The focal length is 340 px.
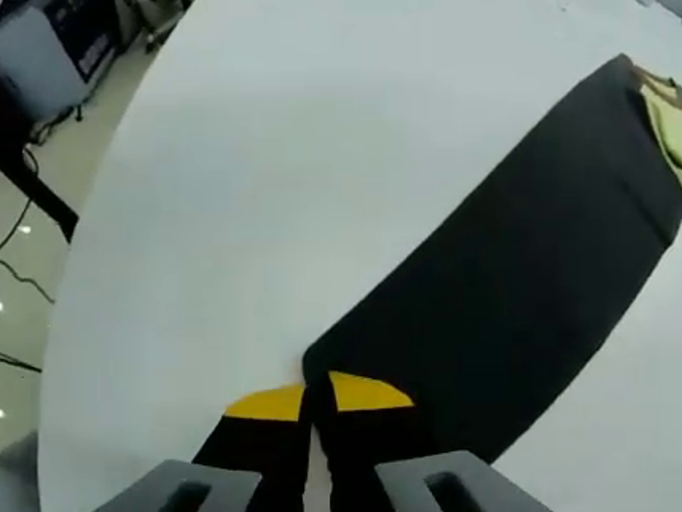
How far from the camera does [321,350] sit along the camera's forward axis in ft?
0.453

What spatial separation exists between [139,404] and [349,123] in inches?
7.70

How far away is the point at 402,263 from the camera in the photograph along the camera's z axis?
0.519 ft

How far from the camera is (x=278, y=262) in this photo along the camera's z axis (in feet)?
0.524

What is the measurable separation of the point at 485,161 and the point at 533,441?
0.155 m

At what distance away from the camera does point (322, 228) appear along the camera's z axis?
0.167m

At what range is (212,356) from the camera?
141 mm

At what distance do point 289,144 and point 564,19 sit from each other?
42.0cm

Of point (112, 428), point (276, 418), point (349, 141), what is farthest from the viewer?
point (349, 141)

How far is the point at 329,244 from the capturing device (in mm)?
164

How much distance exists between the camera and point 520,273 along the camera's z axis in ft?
0.493

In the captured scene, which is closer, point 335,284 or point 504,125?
point 335,284

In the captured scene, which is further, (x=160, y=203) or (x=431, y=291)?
(x=160, y=203)

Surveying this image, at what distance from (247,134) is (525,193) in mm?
171

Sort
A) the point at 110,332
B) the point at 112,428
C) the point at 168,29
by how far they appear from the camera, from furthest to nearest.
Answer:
the point at 168,29, the point at 110,332, the point at 112,428

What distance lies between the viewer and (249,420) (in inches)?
3.35

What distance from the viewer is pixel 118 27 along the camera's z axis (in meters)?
1.409

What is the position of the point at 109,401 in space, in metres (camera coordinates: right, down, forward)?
(-0.112, 0.077, 0.129)

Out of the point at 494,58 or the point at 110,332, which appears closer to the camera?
the point at 110,332

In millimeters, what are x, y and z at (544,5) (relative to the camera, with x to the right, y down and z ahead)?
(292, -326, 303)

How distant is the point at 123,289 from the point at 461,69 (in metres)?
0.276

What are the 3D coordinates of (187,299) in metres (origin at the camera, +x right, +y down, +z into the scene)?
(-0.074, 0.022, 0.152)

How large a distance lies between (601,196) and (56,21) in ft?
6.654
